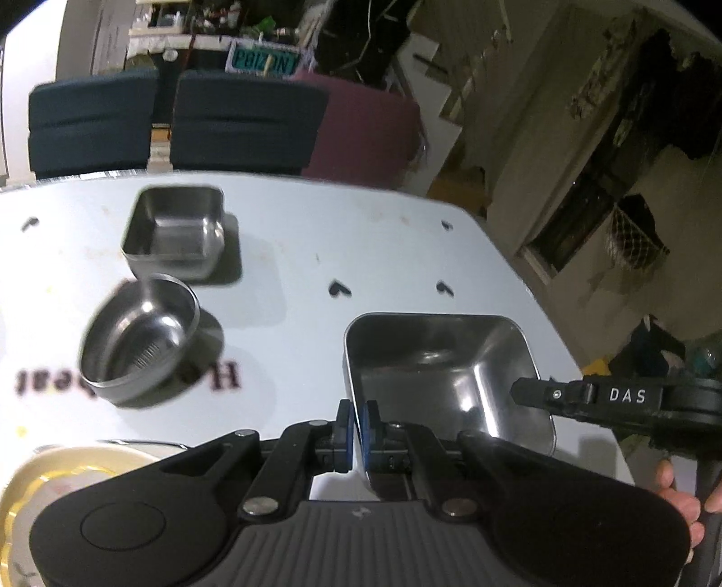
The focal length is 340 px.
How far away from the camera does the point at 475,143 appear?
93.62 inches

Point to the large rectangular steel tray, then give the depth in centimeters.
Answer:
(447, 366), 23.7 centimeters

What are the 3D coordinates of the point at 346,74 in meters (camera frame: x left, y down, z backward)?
(0.067, -1.399, -1.436)

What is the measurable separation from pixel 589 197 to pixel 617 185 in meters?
0.274

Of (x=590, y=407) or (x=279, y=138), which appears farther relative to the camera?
(x=279, y=138)

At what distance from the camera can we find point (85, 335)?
7.73 inches

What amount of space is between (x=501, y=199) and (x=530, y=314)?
253.0cm

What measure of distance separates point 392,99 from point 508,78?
121.1 cm

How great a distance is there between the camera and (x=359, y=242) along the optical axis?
468 millimetres

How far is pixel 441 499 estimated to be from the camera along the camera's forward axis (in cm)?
6.4

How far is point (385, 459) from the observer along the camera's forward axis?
10.5cm

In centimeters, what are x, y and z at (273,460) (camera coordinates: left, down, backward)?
(2.3, 3.4, -8.4)

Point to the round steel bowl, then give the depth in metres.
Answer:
[140, 334], 0.250 metres

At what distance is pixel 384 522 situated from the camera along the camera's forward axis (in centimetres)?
5.8

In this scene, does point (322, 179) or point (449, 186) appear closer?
point (322, 179)

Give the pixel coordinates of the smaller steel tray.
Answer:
(174,235)

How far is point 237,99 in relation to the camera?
625mm

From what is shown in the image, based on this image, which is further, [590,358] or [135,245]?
[590,358]

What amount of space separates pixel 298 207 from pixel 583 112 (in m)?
1.919

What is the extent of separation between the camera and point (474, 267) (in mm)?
549
